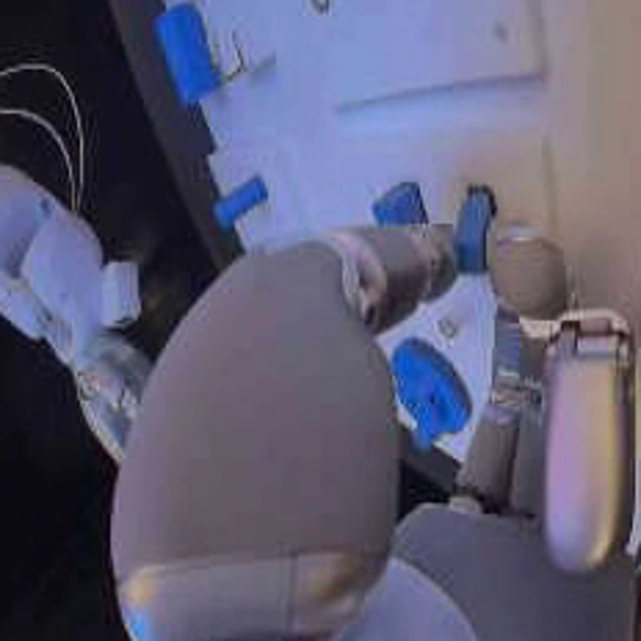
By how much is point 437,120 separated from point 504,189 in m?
0.032

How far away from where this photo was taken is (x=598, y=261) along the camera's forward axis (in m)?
0.097

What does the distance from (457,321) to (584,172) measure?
93 mm

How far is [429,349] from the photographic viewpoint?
0.216 m

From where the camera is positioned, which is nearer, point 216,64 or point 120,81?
point 216,64

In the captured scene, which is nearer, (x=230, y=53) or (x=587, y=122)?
(x=587, y=122)

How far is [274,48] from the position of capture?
187mm

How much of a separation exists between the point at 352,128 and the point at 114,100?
0.556 m

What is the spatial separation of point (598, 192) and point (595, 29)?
4.0cm

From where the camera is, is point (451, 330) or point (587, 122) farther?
point (451, 330)

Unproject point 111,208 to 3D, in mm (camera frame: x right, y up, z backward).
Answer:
(-354, 138, -588)

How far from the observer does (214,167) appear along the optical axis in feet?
1.151

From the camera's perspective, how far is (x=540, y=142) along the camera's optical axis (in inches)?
3.67

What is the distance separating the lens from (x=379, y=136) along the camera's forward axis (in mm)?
153

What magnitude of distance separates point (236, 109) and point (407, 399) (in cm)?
20.9

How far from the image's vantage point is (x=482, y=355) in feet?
0.593

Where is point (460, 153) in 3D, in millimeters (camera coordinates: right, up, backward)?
(47, 48, -120)

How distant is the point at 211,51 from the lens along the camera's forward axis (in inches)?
9.83

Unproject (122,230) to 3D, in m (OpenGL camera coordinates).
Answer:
(-0.340, 0.113, -0.608)

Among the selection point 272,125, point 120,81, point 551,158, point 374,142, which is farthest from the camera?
point 120,81

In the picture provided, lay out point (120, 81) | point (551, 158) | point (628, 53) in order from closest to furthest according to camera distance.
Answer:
point (628, 53), point (551, 158), point (120, 81)

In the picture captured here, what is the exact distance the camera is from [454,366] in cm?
20.7

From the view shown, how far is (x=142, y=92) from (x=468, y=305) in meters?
0.594
